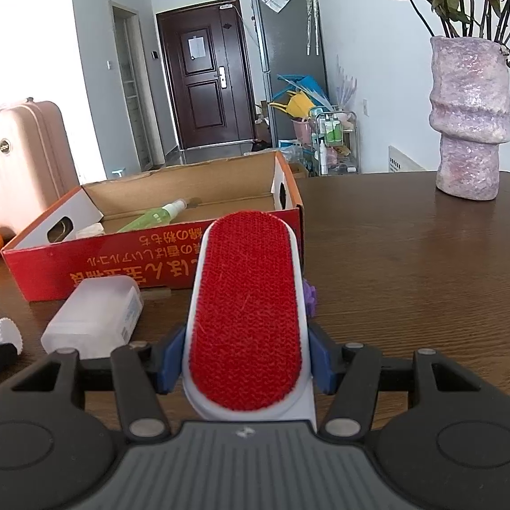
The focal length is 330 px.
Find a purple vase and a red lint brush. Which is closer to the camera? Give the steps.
Purple vase: at (469, 125), depth ~ 35.7 cm
Red lint brush: at (246, 313), depth ~ 13.2 cm
Compare the depths: 13.2 < 35.7
Closer: red lint brush
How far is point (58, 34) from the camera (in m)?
2.021
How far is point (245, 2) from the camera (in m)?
3.570
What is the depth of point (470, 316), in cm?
22.8
